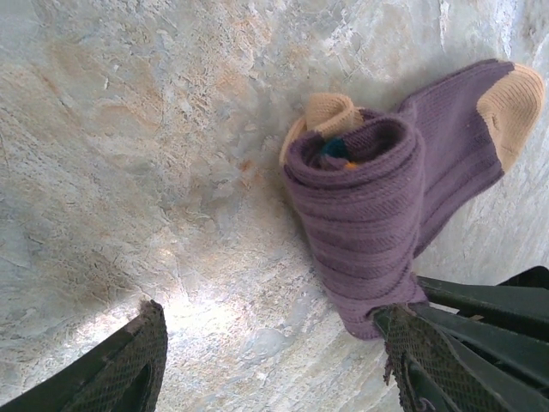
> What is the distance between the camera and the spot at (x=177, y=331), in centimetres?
approximately 12.2 centimetres
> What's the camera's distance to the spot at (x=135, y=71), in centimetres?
approximately 9.9 centimetres
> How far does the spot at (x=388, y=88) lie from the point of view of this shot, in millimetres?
approximately 162 millimetres
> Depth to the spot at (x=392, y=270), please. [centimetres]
approximately 12.1 centimetres
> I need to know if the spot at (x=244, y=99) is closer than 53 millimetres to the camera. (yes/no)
no
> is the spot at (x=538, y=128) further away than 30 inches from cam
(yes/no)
no
